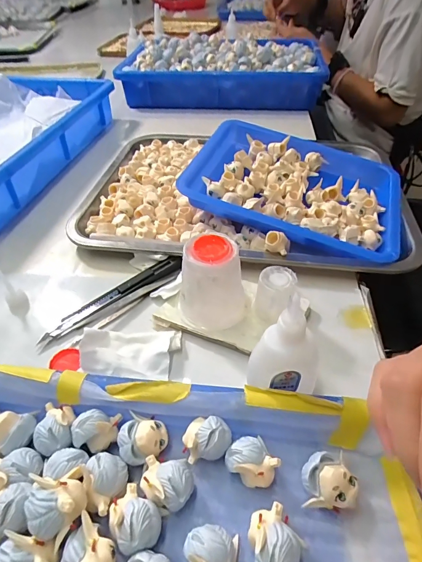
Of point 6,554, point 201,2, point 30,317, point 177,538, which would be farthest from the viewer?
point 201,2

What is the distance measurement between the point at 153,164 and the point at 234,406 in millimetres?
338

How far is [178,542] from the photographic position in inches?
7.33

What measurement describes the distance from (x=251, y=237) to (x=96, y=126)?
0.357 metres

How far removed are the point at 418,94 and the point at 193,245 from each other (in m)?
0.819

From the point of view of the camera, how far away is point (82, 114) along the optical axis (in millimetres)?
504

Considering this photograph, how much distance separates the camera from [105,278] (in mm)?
341

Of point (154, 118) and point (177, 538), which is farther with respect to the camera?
point (154, 118)

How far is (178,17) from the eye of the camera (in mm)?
1102

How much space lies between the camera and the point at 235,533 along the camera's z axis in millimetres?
188

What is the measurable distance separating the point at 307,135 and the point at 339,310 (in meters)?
0.438

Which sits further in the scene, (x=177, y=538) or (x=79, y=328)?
(x=79, y=328)

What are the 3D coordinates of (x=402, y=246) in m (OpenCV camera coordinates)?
(0.181, -0.033, 0.335)

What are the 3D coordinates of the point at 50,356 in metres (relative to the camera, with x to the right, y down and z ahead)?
(-0.125, 0.059, 0.276)

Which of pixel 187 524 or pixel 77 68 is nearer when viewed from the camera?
pixel 187 524

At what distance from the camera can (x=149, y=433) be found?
206mm

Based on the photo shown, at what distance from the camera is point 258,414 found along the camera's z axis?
8.40 inches

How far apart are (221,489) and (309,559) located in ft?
0.178

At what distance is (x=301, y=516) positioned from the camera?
7.57 inches

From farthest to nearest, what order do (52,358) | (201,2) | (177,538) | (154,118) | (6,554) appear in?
1. (201,2)
2. (154,118)
3. (52,358)
4. (177,538)
5. (6,554)

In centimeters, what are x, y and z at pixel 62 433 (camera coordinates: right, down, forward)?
(-8.8, 9.0, 20.9)

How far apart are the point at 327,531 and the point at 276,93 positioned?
23.97 inches

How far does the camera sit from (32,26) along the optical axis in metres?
1.117
